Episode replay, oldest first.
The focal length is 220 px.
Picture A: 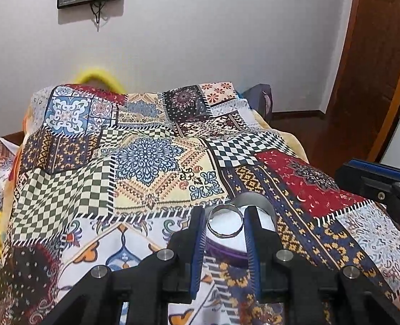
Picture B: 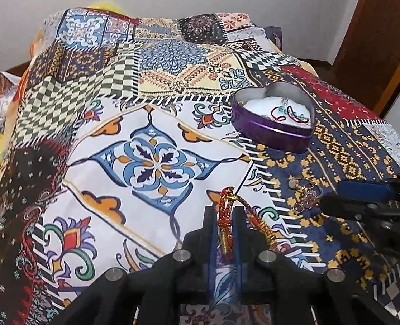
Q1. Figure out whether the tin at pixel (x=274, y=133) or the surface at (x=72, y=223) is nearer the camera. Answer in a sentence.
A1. Between the tin at pixel (x=274, y=133) and the surface at (x=72, y=223), the nearer to the camera turns out to be the surface at (x=72, y=223).

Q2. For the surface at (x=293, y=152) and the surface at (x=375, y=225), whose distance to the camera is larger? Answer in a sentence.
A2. Of the surface at (x=293, y=152) and the surface at (x=375, y=225), the more distant from the viewpoint is the surface at (x=293, y=152).

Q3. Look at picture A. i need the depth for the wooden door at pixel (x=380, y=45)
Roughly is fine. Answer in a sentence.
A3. The depth of the wooden door at pixel (x=380, y=45) is 1145 millimeters.

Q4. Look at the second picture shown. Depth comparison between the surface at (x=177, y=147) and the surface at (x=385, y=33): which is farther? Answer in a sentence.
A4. Ranking the surface at (x=177, y=147) and the surface at (x=385, y=33) by depth, the farther comes out as the surface at (x=385, y=33).

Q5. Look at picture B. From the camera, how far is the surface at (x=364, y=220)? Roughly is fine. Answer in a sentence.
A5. The camera is separated from the surface at (x=364, y=220) by 117 millimeters.

